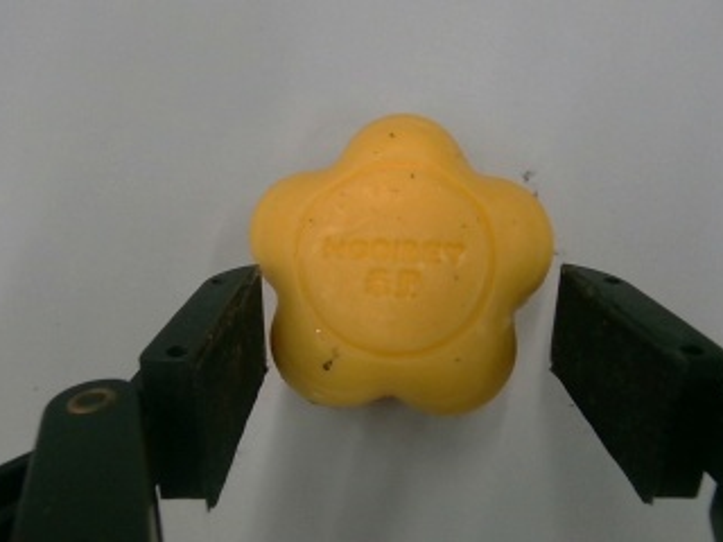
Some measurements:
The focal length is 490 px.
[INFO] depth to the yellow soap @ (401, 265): 4 inches
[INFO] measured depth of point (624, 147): 5 inches
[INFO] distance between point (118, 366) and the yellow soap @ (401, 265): 3 inches
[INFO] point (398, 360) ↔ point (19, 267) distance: 5 inches
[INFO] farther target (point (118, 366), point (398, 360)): Point (118, 366)
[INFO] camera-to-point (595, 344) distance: 3 inches
